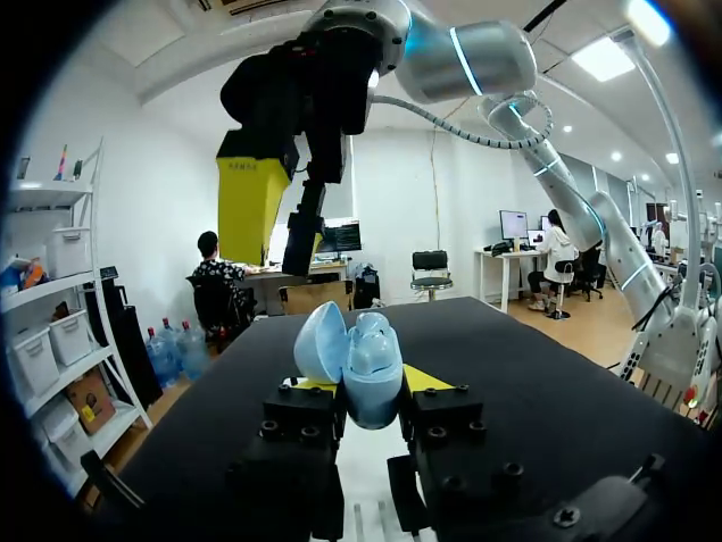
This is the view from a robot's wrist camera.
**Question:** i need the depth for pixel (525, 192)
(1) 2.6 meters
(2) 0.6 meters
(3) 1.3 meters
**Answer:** 1

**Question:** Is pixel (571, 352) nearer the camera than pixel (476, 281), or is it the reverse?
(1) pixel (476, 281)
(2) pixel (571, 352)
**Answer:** 2

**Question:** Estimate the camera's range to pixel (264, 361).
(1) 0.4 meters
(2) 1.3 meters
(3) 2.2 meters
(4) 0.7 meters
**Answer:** 1

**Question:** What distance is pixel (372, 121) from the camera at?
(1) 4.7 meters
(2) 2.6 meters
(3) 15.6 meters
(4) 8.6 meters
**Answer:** 2

